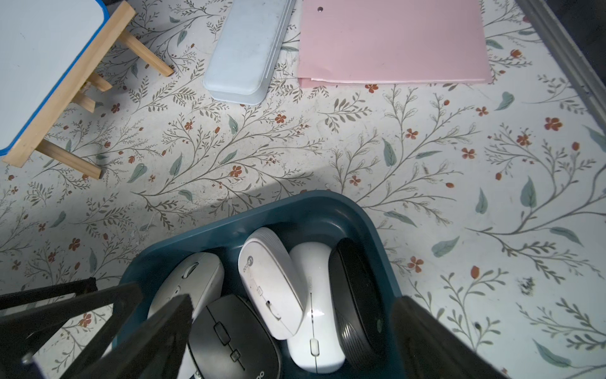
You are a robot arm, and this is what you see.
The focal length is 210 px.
How far does the hand have to reach forward to get level with the white logo mouse at (268, 285)?
64 millimeters
fingers to the plain white mouse at (315, 340) how far
116 millimeters
Must the jaws be moved left so they line up with the white logo mouse at (268, 285)?
Yes
